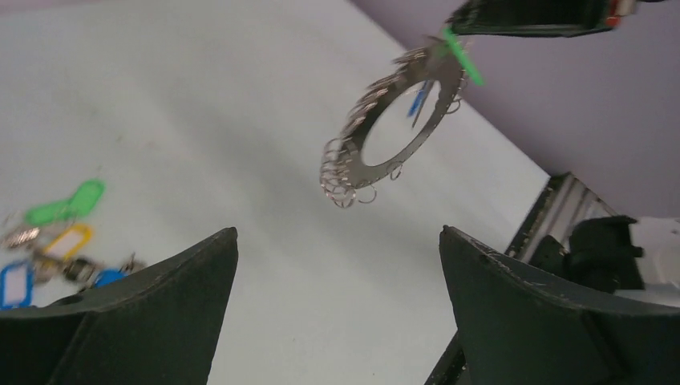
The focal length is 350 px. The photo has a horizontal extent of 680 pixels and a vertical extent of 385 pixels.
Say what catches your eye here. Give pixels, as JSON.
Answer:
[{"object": "ring", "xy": [390, 121]}]

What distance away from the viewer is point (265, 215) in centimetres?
42.7

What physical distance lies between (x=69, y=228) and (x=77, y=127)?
13.6 cm

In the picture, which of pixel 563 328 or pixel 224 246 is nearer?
pixel 563 328

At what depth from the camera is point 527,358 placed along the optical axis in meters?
0.08

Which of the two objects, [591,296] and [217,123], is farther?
[217,123]

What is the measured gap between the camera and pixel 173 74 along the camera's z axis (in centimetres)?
49.5

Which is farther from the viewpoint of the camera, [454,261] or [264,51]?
[264,51]

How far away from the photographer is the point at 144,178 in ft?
1.31

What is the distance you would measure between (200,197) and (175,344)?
13.50 inches

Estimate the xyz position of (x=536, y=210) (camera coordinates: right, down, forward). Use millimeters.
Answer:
(349, 32, 619)

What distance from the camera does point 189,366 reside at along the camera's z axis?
101mm

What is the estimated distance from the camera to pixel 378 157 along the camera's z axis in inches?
21.55

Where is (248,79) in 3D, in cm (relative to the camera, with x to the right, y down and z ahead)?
(-14.7, -17.9, 54.1)

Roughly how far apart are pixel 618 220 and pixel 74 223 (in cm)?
61.8

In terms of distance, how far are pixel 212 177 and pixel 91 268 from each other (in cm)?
15.8

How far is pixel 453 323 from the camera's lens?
1.442 feet

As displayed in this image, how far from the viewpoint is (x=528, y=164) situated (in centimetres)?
68.4
